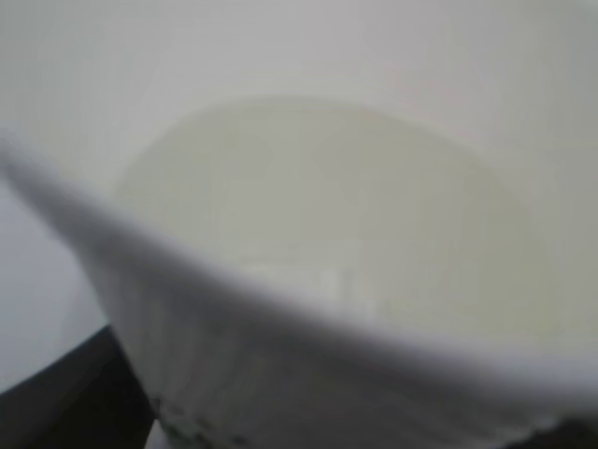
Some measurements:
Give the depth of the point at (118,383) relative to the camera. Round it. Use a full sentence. The camera sees the point at (118,383) at a depth of 8 centimetres.
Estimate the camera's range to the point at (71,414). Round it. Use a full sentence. From the lens, the point at (71,414) is about 7 centimetres away.
